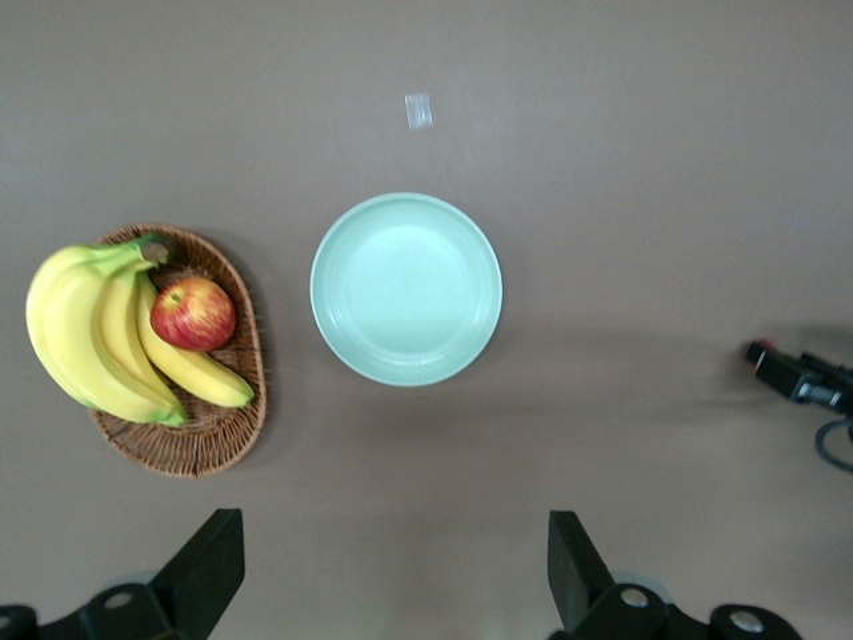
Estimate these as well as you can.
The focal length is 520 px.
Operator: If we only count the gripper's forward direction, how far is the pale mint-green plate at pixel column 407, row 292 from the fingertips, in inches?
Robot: about 15.4 inches
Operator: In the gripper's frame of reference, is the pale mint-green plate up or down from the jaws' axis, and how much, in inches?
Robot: 2.5 inches up
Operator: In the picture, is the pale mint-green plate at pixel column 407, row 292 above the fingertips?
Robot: yes
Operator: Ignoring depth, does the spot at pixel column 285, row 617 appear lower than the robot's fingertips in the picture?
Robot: yes
